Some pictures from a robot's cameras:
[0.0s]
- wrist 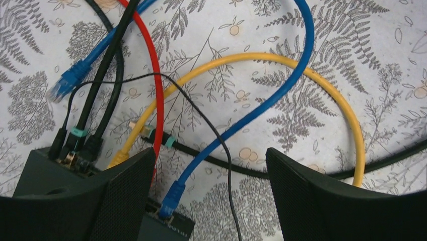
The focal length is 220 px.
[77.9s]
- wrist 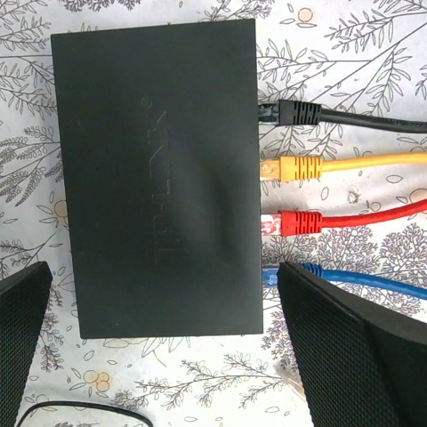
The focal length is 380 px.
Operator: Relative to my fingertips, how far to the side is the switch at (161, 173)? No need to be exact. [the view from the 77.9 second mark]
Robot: Left: 3 mm.
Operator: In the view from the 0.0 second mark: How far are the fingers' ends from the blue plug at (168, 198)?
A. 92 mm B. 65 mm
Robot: B
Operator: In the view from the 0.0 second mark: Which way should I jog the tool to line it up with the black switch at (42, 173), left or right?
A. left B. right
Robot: A
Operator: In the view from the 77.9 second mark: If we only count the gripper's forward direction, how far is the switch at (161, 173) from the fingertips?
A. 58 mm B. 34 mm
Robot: A
